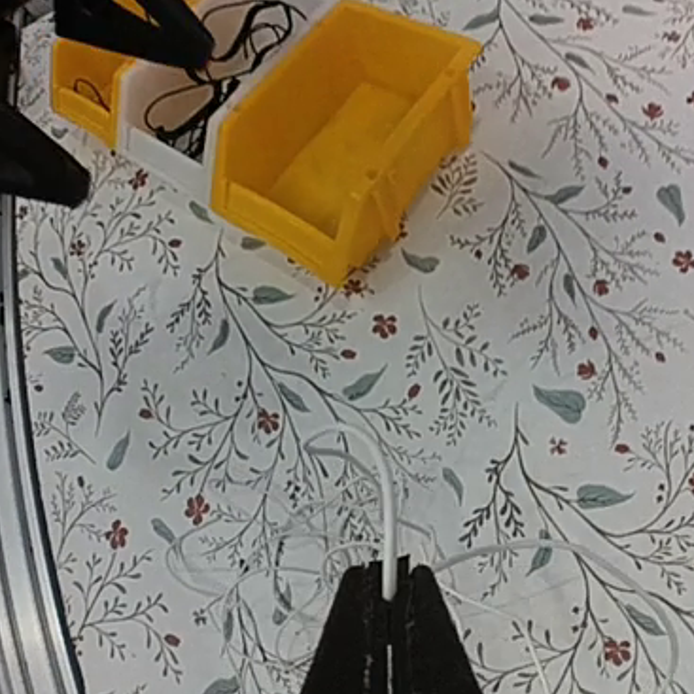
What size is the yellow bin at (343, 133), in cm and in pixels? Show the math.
Physical span ~ 18.1 cm
Opposite edges: (264, 238), (425, 26)
Span in pixels = sqrt((425 - 264)**2 + (238 - 26)**2) = 266 px
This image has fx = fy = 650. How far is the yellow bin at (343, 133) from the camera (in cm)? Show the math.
Depth = focal length * physical span / span in pixels = 650 * 18.1 / 266 = 44.2 cm
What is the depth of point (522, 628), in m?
0.31
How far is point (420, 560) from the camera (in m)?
0.34
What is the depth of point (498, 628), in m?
0.31
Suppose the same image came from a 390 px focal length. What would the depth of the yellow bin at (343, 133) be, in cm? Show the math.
Depth = focal length * physical span / span in pixels = 390 * 18.1 / 266 = 26.5 cm
